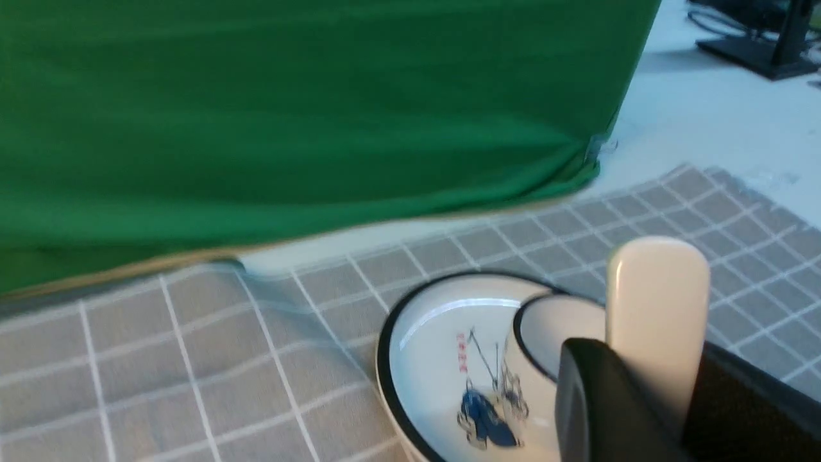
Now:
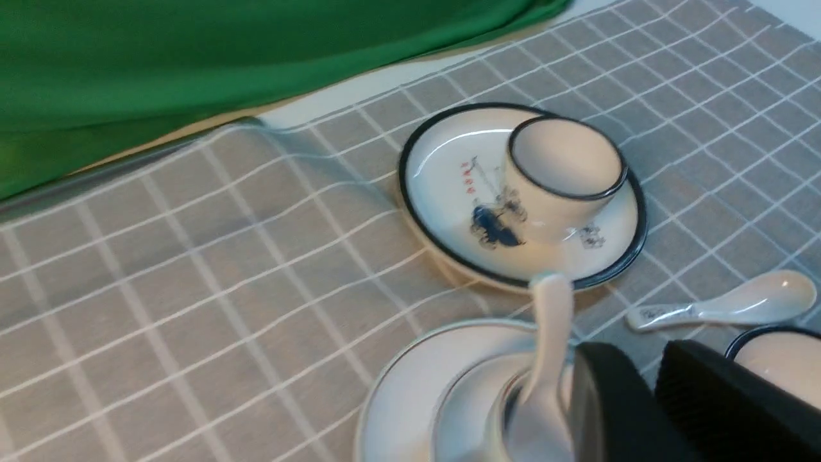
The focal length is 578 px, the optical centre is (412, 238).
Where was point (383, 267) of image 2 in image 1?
[338, 458]
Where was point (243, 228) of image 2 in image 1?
[175, 386]
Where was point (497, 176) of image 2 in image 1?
[497, 355]
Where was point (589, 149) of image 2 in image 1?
hidden
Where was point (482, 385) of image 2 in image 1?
out of view
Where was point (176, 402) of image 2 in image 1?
out of view
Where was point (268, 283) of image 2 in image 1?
out of view
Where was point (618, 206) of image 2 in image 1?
hidden
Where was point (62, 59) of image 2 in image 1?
[16, 170]
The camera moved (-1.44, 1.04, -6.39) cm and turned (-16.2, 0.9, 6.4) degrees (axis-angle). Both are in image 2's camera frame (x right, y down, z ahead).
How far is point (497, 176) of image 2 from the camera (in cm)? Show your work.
In image 1: (497, 355)
Lens distortion: small
With the camera's turn undone = (497, 355) rotated by (16.2, -0.9, -6.4) degrees = (490, 181)
Parallax in x = 490 - 497 = -7 px, too small to triangulate
Depth ≈ 45.6 cm
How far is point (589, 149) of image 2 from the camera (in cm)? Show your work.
In image 1: hidden, so can't triangulate
Depth ≈ 38.4 cm
